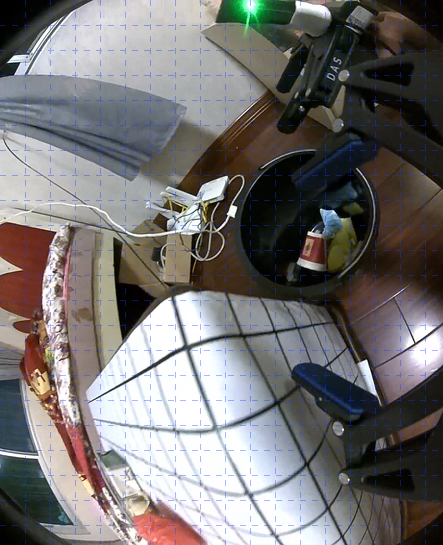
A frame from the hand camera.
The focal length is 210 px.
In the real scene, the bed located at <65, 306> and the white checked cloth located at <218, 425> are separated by 73 centimetres, point to point.
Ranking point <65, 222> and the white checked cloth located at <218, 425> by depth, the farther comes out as point <65, 222>.
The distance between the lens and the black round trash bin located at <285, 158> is 30 centimetres.
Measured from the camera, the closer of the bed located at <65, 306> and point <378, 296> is point <378, 296>.
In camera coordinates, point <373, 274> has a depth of 39 centimetres.
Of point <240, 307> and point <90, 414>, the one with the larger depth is point <90, 414>.
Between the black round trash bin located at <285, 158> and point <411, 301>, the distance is 39 centimetres.
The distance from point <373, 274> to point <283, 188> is 28 centimetres.
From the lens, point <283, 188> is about 38 centimetres away.
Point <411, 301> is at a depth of 32 centimetres.
